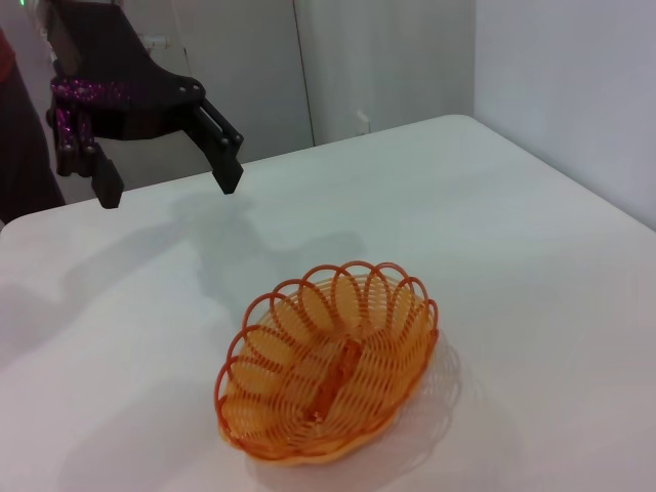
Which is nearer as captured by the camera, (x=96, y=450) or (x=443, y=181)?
(x=96, y=450)

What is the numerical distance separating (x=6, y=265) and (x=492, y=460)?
50.0 centimetres

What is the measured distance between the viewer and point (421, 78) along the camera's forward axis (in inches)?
44.80

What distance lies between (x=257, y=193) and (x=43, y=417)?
1.125ft

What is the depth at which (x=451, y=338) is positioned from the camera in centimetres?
48.3

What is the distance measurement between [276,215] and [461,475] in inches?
14.23

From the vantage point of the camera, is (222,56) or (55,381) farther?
(222,56)

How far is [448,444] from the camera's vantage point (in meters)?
0.401

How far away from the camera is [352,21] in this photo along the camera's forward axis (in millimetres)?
1388

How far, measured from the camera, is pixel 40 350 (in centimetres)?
51.4

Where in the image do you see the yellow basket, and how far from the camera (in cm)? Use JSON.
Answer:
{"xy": [328, 359], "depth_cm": 46.5}

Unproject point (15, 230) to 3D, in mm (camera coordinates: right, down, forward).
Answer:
(-348, -20, 685)

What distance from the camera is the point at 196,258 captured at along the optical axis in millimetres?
608

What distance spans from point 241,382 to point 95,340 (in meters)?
0.153

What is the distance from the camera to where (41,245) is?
2.149ft

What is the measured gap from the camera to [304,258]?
59.2 centimetres

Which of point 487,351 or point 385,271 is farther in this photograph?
point 385,271

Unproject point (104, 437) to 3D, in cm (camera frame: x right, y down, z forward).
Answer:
(-15.9, 13.0, 43.1)
